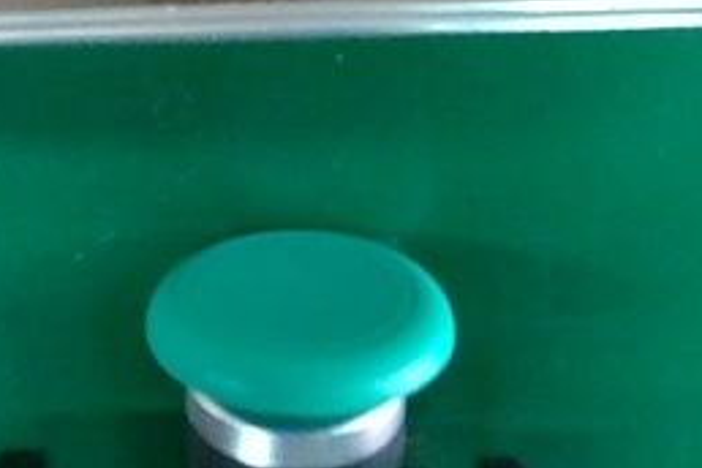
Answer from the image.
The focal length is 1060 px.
How wide should I open the fingers to get around the green button?
A. 3.8 centimeters B. 1.9 centimeters C. 7.4 centimeters D. 1.0 centimeters
-> A
I want to know how far the green button is from the camera.
A. 53.9 centimeters B. 12.9 centimeters C. 6.3 centimeters D. 26.4 centimeters
-> B
